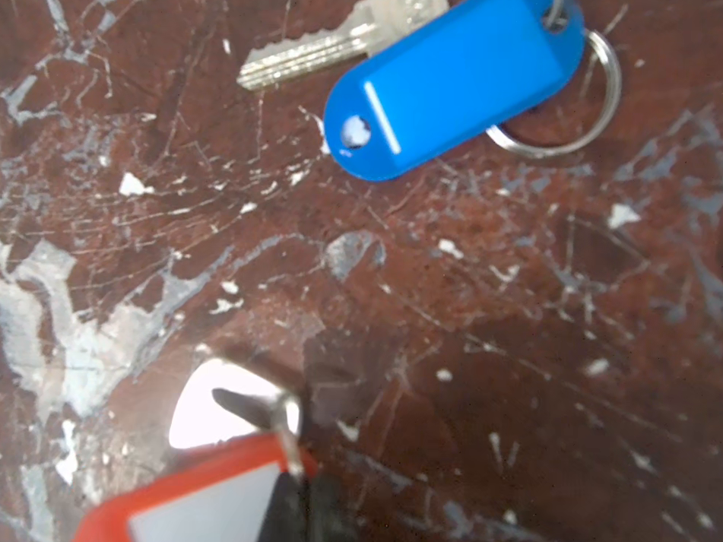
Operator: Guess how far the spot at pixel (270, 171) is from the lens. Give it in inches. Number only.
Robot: 4.2
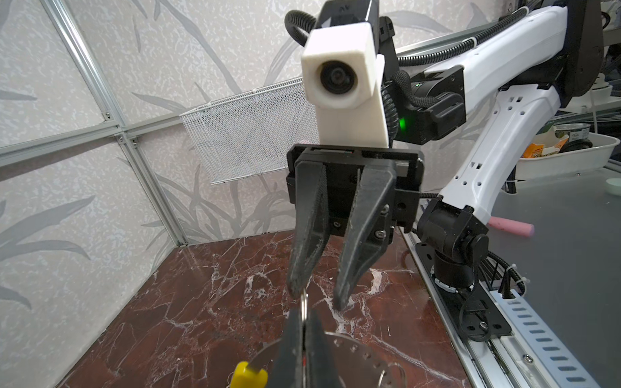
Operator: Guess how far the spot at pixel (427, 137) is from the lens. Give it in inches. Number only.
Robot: 9.4
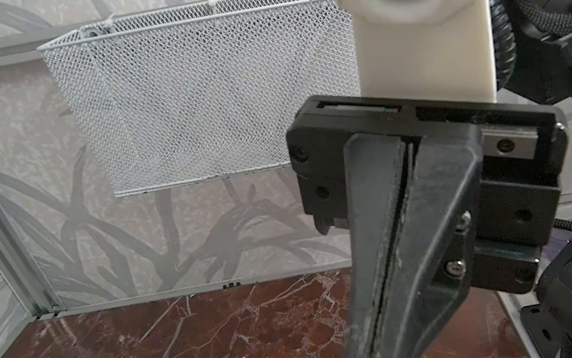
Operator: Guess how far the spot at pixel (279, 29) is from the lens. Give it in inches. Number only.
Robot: 20.7
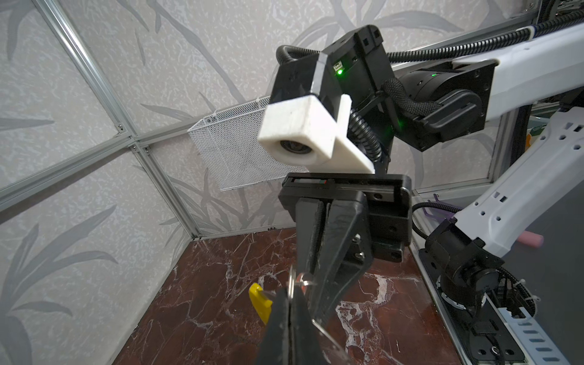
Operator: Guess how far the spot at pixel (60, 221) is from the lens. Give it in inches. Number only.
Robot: 18.1
